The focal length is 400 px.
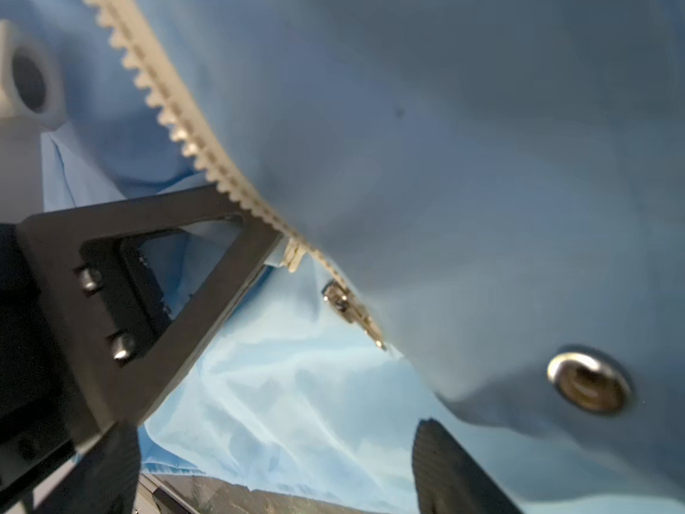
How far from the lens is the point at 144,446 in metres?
0.282

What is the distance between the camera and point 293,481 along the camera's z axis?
22.3 centimetres

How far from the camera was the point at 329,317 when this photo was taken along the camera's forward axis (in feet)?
0.455

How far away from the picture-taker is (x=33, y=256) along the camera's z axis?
3.95 inches

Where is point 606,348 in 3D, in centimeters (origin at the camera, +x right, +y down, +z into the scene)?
(4.0, 1.3, 7.2)

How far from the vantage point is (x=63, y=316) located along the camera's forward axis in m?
0.101

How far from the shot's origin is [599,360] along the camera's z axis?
0.241 feet

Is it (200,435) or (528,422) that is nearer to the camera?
(528,422)

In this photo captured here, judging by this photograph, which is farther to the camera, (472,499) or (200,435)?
(200,435)

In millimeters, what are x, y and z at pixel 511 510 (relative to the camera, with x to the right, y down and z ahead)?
(25, 36, 71)

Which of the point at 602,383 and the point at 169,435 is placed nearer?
the point at 602,383

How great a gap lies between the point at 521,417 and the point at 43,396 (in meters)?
0.113

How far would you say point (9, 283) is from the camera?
0.305ft

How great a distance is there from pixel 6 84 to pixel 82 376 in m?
0.095

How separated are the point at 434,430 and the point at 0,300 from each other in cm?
11.0

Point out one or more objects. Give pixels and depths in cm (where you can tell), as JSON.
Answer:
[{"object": "metal snap", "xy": [589, 380], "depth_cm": 7.6}, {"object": "metal slider", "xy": [341, 301]}]

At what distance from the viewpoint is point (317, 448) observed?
0.186 meters

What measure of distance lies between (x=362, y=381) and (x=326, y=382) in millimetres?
18
